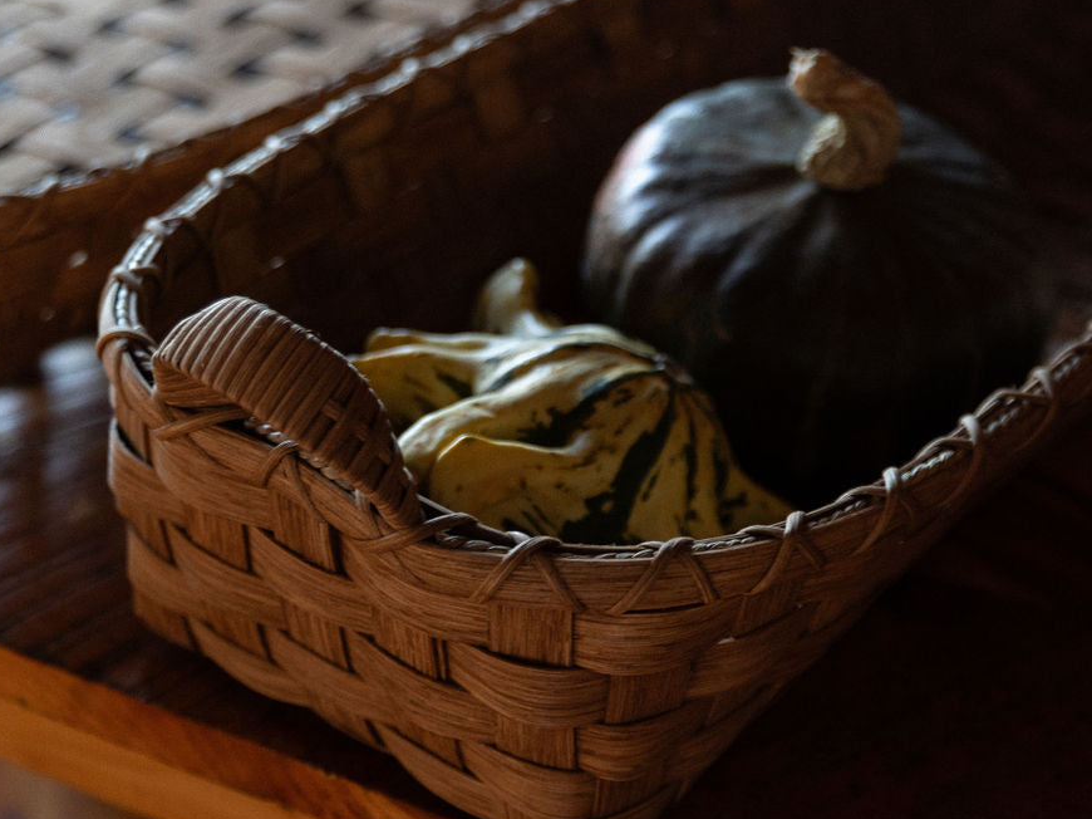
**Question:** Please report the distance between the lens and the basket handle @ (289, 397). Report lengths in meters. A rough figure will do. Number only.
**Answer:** 0.69

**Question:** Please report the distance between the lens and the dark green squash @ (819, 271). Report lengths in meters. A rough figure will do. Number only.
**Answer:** 0.88

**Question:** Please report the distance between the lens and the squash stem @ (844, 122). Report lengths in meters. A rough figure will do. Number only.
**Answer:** 0.88

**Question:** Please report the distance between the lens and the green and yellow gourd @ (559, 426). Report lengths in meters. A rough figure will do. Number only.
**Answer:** 0.79

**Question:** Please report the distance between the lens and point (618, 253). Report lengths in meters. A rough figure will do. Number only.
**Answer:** 0.91

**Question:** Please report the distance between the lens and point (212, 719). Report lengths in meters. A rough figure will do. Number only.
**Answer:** 0.82

